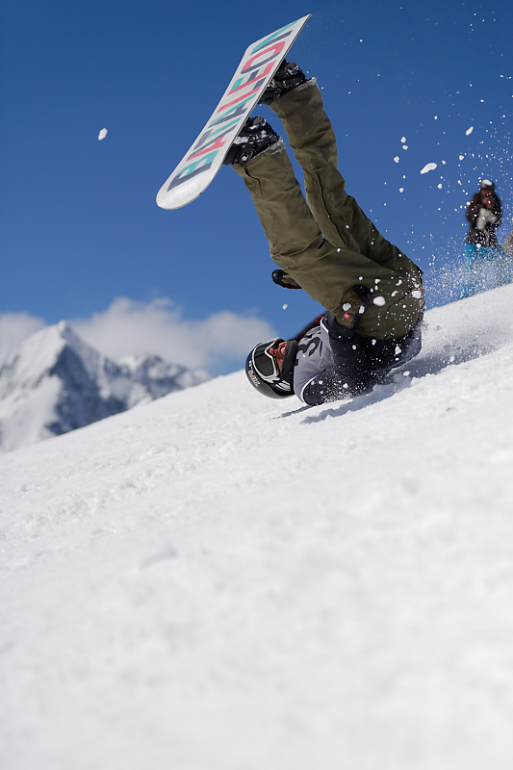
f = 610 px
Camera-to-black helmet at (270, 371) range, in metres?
~2.93 m
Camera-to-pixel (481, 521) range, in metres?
~1.22 m
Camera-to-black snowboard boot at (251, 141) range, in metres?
~2.35 m
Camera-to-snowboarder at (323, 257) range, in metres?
~2.43 m
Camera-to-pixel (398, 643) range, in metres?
~1.11 m
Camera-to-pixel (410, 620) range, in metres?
~1.13 m
